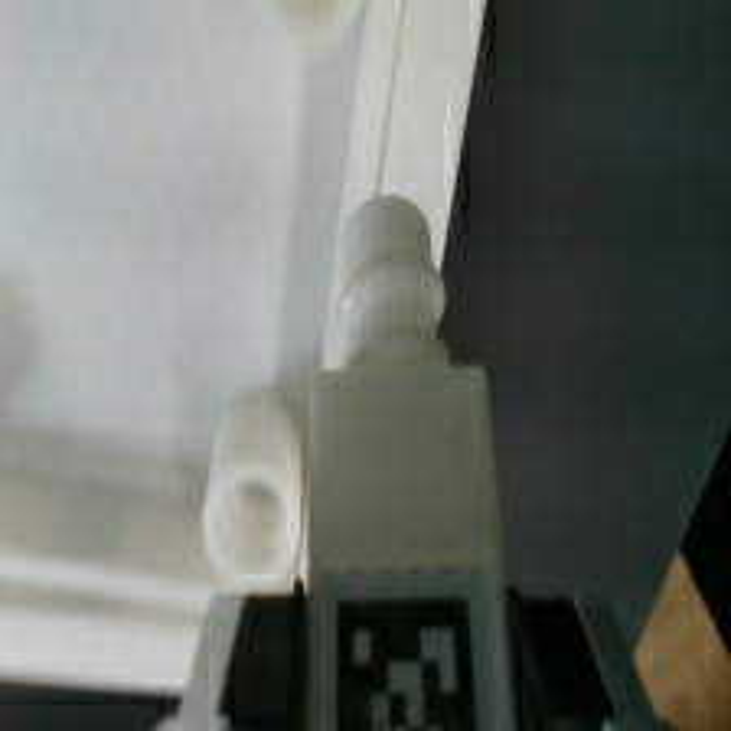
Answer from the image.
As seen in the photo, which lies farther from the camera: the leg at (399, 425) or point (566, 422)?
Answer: point (566, 422)
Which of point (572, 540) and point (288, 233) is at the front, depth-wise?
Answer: point (288, 233)
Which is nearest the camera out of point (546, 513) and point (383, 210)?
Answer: point (383, 210)
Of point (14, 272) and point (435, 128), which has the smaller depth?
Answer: point (435, 128)
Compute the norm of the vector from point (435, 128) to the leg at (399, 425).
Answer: 7.8 cm
